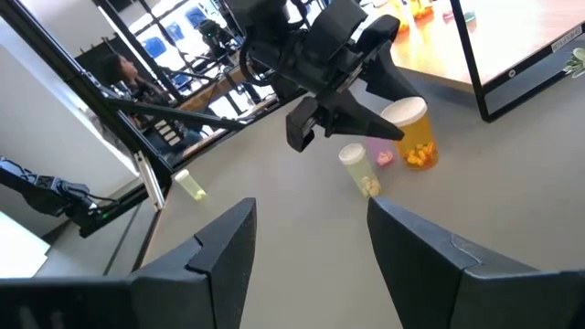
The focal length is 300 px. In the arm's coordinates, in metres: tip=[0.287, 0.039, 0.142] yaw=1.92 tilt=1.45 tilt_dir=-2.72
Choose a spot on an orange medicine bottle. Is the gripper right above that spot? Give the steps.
Orange medicine bottle: at (416, 137)
Going straight down, the gripper lands: below the picture
Offset right in the picture ≈ 0.070 m
Offset up in the picture ≈ 0.182 m
Picture right, in the arm's axes = (cos(yaw), sin(yaw)) = (cos(1.92), sin(1.92)) = (-0.342, 0.940)
Picture up, in the arm's axes = (-sin(yaw), cos(yaw)) = (-0.940, -0.342)
Move = offset right × picture right + offset up × picture up = 0.070 × (-0.342, 0.940) + 0.182 × (-0.940, -0.342) = (-0.195, 0.004) m
Target = tip + move = (0.287, 0.039) + (-0.195, 0.004) = (0.092, 0.043) m
Length of the move = √((-0.195)² + 0.004²) = 0.195 m
Lined up (within 0.02 m)? 0.195 ≥ 0.02, so no
